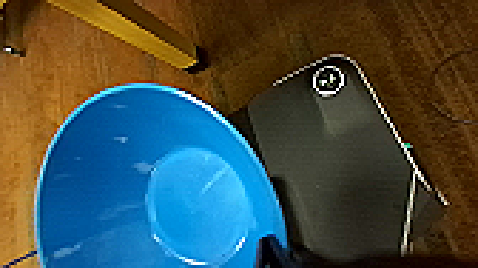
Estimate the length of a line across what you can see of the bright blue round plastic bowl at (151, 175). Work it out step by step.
Actual size ≈ 15.1 cm
Endpoints: (41, 175), (266, 175)
Size in pixels = 266 − 41 = 225 px
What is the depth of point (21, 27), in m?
1.797
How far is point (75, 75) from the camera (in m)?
1.397
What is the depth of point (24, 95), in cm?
166.9
